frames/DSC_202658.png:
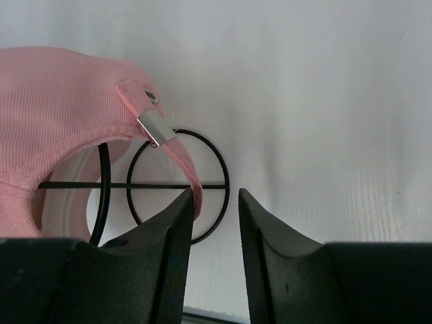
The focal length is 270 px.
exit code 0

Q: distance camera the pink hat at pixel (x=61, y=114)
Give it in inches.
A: 5.3
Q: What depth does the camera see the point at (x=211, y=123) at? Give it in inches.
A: 12.6
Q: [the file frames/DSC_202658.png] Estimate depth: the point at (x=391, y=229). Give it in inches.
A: 9.8
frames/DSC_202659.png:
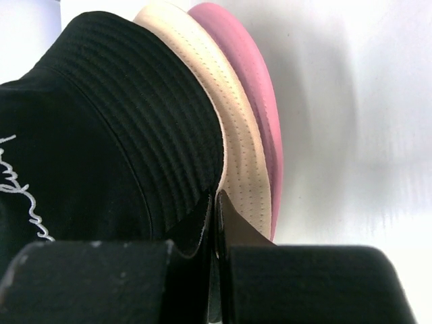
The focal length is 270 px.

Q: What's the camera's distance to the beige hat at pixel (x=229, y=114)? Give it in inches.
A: 6.2
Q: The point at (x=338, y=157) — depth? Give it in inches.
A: 9.3
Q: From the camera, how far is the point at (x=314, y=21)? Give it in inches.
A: 9.7
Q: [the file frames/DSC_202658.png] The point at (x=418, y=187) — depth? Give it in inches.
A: 9.6
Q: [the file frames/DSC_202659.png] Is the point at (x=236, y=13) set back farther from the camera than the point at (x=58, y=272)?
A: yes
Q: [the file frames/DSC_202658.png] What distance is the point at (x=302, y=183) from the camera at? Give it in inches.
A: 11.0
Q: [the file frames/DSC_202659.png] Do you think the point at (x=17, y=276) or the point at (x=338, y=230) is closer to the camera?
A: point at (x=17, y=276)
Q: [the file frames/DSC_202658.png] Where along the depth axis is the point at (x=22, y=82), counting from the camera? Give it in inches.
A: 5.3
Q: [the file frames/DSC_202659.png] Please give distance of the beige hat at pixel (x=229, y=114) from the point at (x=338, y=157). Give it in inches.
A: 5.1
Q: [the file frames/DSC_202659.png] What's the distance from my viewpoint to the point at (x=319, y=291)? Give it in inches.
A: 1.2
